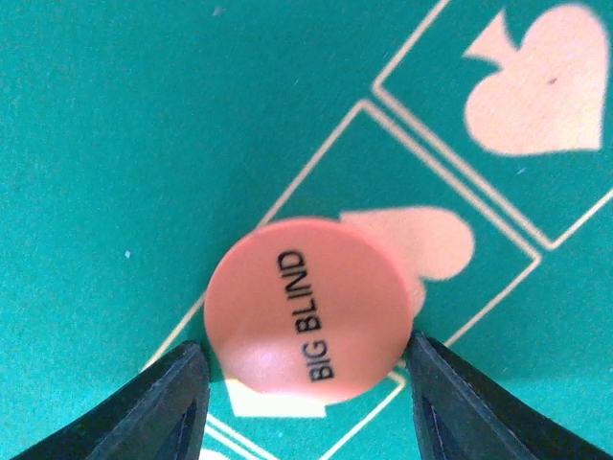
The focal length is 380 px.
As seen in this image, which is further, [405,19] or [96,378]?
[96,378]

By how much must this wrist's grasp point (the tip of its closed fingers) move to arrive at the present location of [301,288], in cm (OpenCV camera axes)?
(-0.2, -2.0, -1.2)

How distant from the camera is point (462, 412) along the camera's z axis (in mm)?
69

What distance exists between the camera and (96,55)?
7.4cm

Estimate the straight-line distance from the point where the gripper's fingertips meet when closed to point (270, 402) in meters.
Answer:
0.016

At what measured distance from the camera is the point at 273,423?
0.100 meters

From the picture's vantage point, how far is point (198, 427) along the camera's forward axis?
9.2 cm

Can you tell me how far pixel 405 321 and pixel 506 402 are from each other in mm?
28

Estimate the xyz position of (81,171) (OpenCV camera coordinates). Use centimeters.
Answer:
(-5.0, -1.3, 8.1)

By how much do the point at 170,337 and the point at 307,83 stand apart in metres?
0.068

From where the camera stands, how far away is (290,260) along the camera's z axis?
0.269 feet

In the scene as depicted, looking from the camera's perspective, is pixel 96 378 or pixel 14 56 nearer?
pixel 14 56

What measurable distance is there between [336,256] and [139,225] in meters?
0.045

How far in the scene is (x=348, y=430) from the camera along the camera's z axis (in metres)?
0.101

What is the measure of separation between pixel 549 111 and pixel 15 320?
13.2 centimetres

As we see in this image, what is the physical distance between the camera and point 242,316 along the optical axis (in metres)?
0.086

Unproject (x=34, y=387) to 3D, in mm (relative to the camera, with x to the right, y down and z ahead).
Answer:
(-73, 42, 99)

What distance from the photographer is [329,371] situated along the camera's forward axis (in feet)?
0.295

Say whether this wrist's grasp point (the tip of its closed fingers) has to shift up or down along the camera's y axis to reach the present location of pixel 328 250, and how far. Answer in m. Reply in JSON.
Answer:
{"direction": "up", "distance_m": 0.029}

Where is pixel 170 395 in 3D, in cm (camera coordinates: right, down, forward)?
(-2.8, 3.3, 7.4)

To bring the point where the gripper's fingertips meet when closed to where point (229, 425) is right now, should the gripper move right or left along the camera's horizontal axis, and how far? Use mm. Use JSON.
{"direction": "left", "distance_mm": 22}

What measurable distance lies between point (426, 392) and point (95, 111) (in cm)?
9.7

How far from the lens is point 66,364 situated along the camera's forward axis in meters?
0.096

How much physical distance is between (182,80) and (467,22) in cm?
5.7
